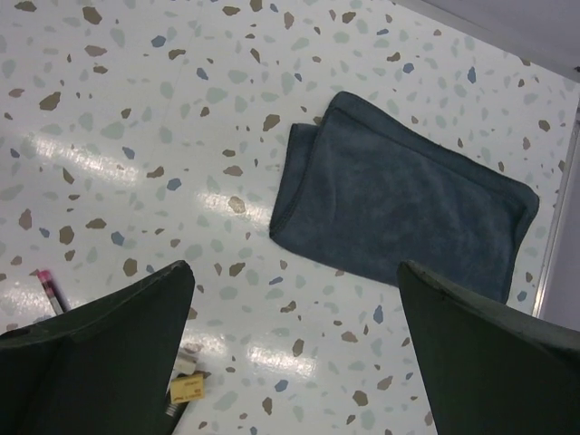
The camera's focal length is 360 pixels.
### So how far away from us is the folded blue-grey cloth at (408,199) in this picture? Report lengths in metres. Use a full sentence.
The folded blue-grey cloth at (408,199) is at a depth of 0.425m.

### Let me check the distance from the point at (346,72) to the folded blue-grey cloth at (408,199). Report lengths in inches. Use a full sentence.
Going straight from the point at (346,72) to the folded blue-grey cloth at (408,199) covers 6.7in.

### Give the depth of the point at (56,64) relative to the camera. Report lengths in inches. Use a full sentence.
The depth of the point at (56,64) is 14.5in.

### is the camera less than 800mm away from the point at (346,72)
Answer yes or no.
yes

